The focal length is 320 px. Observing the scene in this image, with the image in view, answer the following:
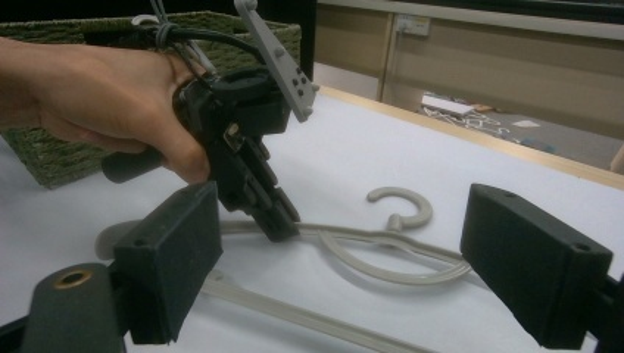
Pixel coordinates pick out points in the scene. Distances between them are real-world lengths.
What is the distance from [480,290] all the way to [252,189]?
0.186 metres

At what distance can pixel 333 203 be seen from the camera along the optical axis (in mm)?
322

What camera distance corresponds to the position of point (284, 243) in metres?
0.274

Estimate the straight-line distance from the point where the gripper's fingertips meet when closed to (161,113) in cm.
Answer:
12.2

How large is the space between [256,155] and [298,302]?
11.4cm

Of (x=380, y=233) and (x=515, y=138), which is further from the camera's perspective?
(x=515, y=138)

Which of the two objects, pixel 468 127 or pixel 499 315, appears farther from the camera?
pixel 468 127

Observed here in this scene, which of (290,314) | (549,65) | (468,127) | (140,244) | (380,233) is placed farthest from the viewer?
(468,127)

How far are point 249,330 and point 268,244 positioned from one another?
7.7cm

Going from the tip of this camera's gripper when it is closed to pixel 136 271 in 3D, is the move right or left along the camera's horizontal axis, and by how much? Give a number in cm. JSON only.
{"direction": "left", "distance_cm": 4.4}

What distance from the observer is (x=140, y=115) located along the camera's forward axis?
0.175m

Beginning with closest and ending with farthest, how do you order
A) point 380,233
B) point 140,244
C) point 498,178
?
1. point 140,244
2. point 380,233
3. point 498,178

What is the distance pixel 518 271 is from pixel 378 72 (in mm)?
1965

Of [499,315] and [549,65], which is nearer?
[499,315]

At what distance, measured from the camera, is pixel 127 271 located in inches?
2.53

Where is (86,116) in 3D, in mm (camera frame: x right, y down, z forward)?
(-126, -33, 177)

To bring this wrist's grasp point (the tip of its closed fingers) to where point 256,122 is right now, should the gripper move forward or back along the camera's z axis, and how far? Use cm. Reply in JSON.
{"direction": "forward", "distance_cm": 9.0}

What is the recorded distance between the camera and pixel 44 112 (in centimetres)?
18.7

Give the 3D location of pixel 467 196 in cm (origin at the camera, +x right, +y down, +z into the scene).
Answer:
(16.7, 2.1, 34.1)

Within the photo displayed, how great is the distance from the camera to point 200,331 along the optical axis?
0.206 m

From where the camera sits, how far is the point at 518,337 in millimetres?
207

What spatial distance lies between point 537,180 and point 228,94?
0.368 meters

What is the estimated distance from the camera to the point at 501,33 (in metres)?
1.435

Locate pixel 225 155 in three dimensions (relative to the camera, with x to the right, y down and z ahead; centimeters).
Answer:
(-5.4, -1.3, 20.1)

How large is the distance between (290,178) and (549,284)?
297 millimetres

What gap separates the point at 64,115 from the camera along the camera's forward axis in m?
0.181

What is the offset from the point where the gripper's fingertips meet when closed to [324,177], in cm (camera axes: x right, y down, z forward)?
(0.6, -0.6, 25.0)
